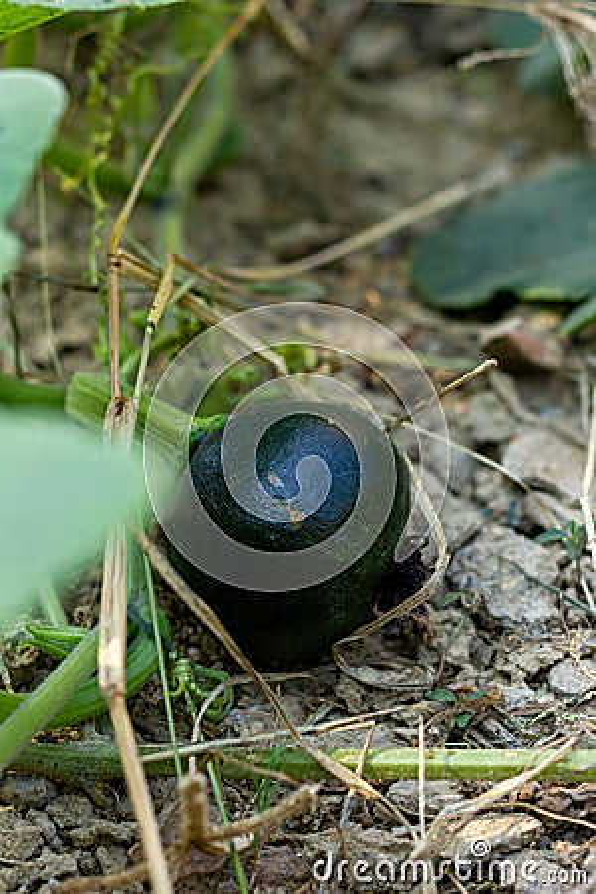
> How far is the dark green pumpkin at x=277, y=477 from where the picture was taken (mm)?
780
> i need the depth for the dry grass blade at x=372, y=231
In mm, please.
1144
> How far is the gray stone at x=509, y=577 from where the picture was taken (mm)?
859
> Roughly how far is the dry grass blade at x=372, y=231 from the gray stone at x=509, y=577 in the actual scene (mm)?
347
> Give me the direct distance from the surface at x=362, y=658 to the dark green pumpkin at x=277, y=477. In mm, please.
96
